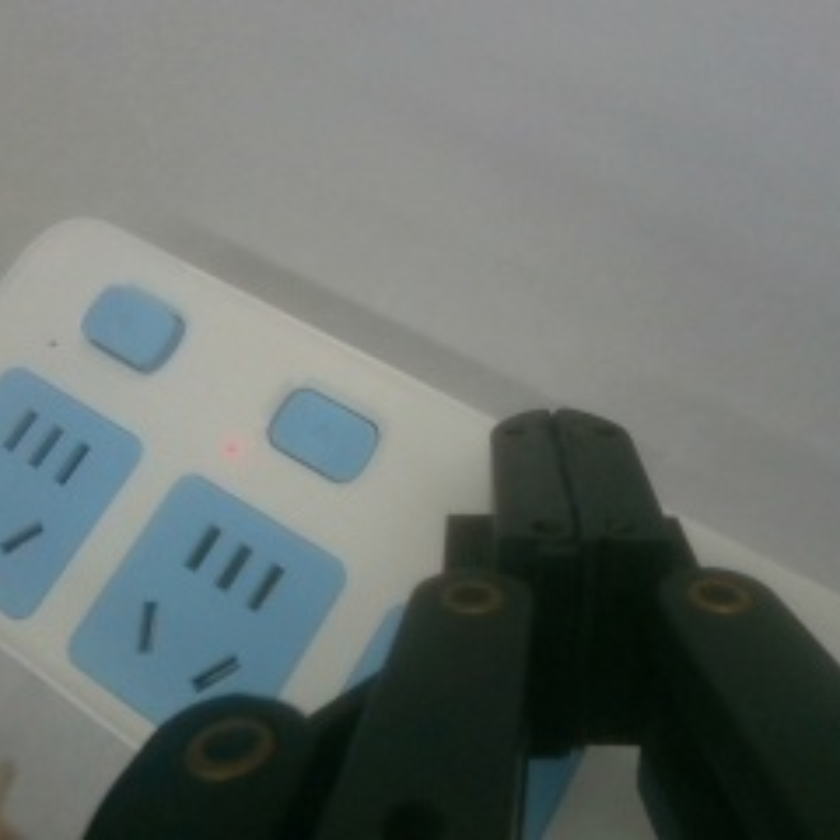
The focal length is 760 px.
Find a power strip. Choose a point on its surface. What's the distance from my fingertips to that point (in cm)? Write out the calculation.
Where the fingertips would meet: pixel (545, 463), depth ≈ 11.2 cm
Power strip: pixel (148, 526), depth ≈ 12.3 cm
Forward = object depth - fingertip depth = 12.3 - 11.2 = 1.1 cm
Right of the fingertips ≈ -6.3 cm
Down from the fingertips ≈ 1.1 cm
Distance = sqrt(forward^2 + right^2 + down^2) = sqrt(1.1^2 + (-6.3)^2 + 1.1^2) = 6.5 cm
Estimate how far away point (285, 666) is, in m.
0.11
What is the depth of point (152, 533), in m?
0.12
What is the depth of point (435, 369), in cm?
15.8
